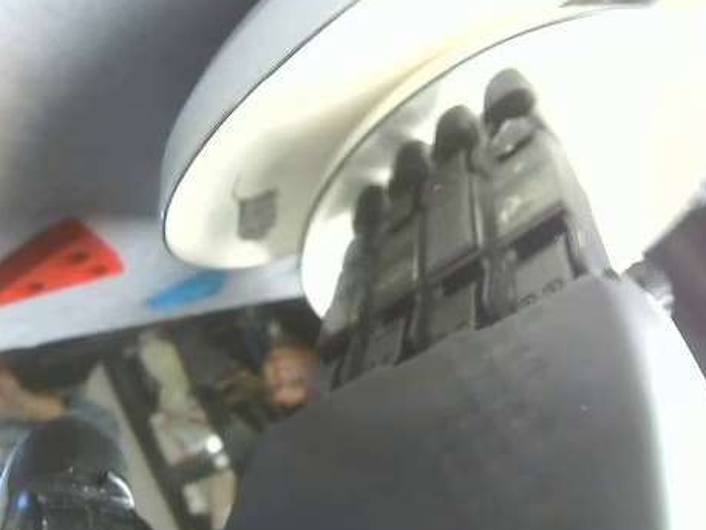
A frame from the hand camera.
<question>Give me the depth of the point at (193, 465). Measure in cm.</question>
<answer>213.3 cm</answer>
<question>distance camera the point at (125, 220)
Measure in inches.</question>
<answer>7.5 in</answer>
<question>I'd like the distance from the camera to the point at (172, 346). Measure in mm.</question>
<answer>2121 mm</answer>
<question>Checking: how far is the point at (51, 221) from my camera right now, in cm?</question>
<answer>16.4 cm</answer>
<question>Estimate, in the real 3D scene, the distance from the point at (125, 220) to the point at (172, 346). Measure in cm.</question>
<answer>207.0 cm</answer>
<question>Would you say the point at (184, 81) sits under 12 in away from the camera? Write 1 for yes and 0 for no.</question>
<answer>1</answer>
